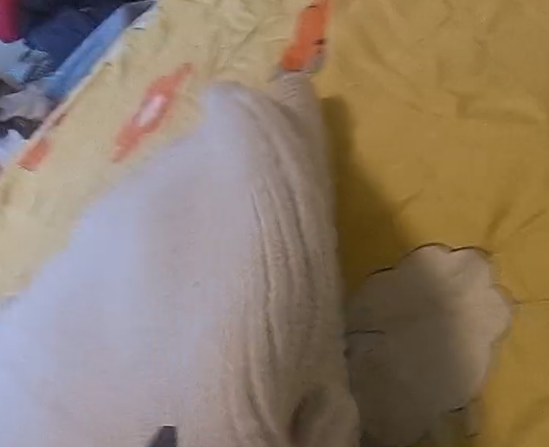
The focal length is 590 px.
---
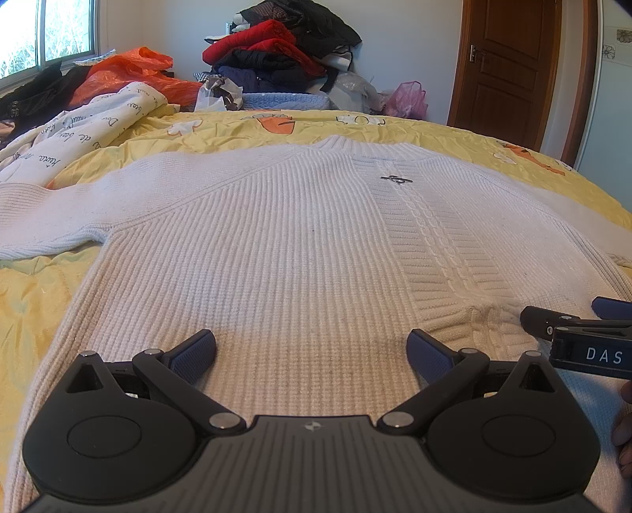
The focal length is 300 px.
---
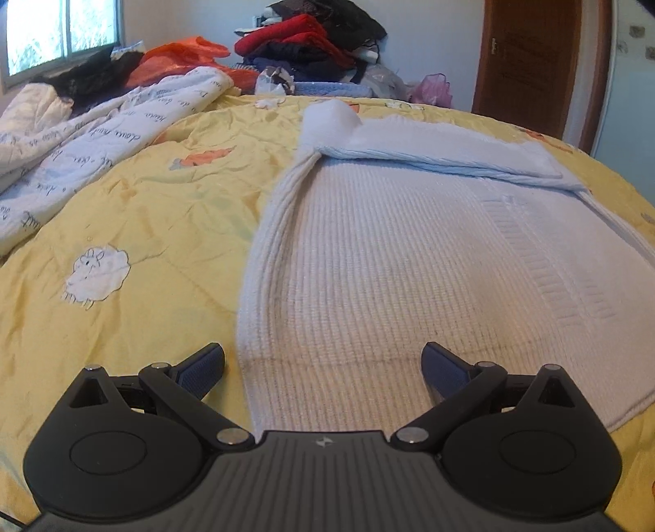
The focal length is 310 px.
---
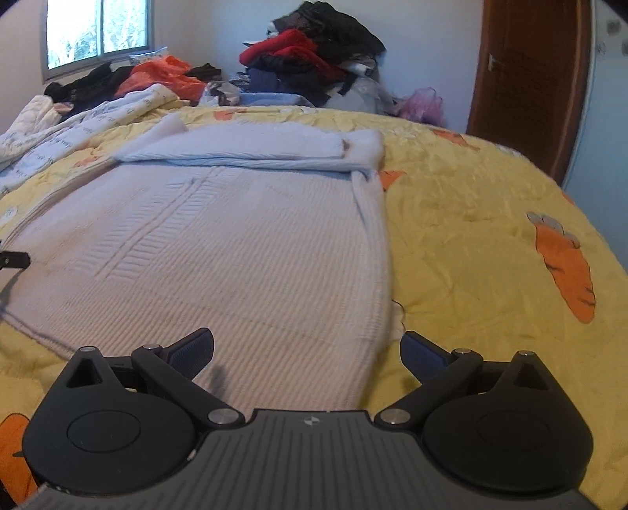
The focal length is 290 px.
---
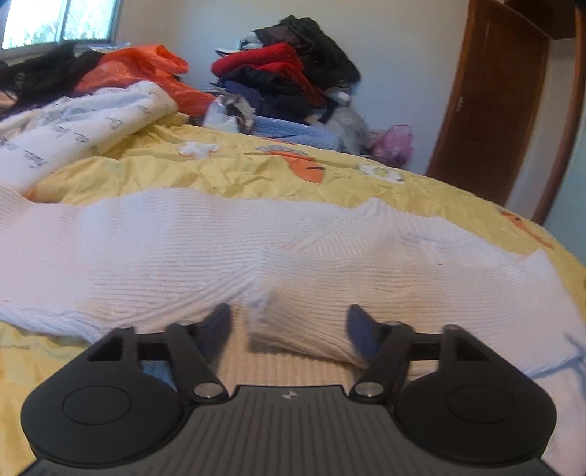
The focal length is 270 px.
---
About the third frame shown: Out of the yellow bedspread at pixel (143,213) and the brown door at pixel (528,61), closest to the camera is the yellow bedspread.
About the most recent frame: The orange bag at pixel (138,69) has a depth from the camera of 56.9 centimetres.
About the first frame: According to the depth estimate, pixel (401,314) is 16.7 centimetres from the camera.
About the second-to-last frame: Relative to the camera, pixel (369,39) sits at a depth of 169.1 centimetres.
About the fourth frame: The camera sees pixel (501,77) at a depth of 150.3 centimetres.
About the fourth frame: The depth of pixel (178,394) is 6.2 centimetres.
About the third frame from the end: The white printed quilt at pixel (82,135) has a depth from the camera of 33.1 centimetres.
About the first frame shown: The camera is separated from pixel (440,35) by 23.7 centimetres.
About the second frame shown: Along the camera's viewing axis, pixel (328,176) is 29.0 centimetres out.
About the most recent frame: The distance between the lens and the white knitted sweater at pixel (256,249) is 20.3 centimetres.
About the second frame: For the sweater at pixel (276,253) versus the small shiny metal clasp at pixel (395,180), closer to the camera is the sweater.
